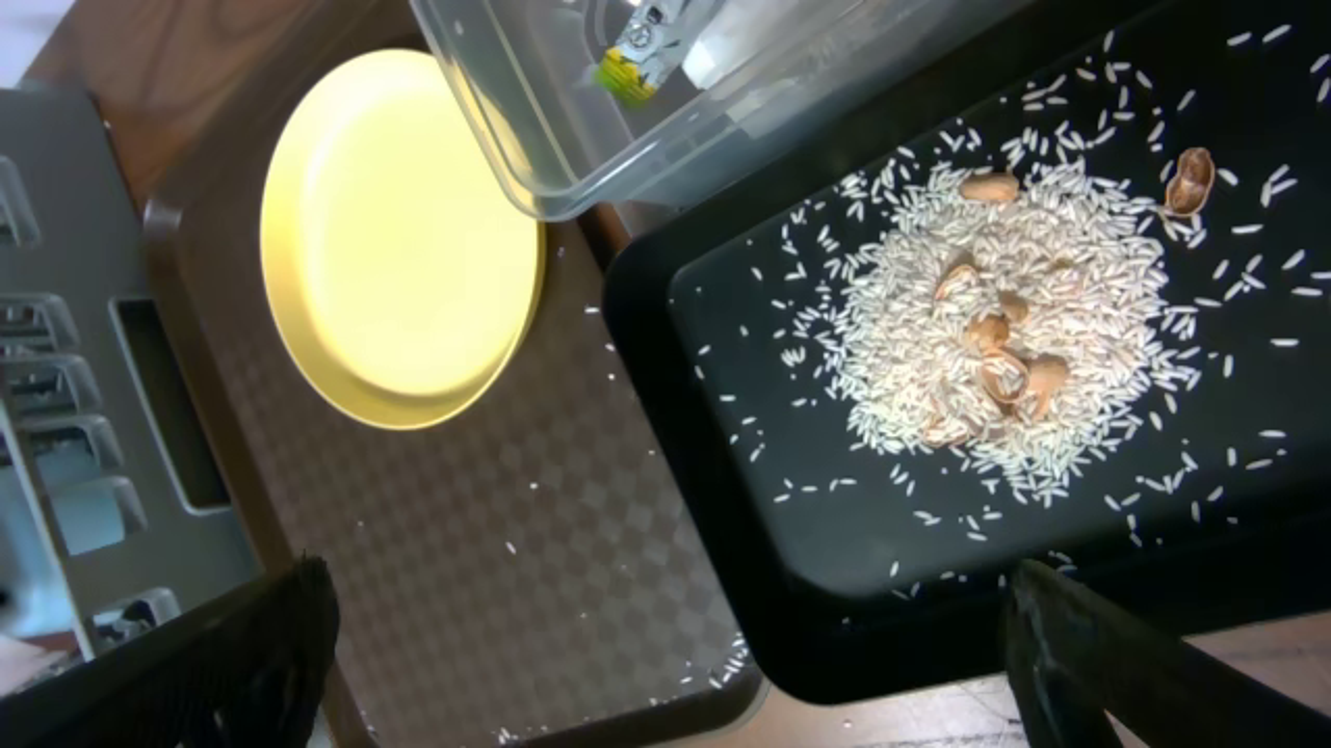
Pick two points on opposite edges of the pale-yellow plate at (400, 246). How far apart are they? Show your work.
Physical size ≈ 17.9 cm
Edge pixels: (298, 107), (480, 395)
Apparent size = √((480 − 298)² + (395 − 107)²) = 341 px
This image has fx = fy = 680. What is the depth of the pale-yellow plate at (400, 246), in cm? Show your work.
Depth = focal length × physical size / apparent size = 680 × 17.9 / 341 = 35.7 cm
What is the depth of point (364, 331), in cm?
36.7
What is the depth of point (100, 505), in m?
0.375
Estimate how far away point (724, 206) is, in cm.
26.3
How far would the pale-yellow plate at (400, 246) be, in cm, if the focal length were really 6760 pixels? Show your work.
Depth = focal length × physical size / apparent size = 6760 × 17.9 / 341 = 354.9 cm
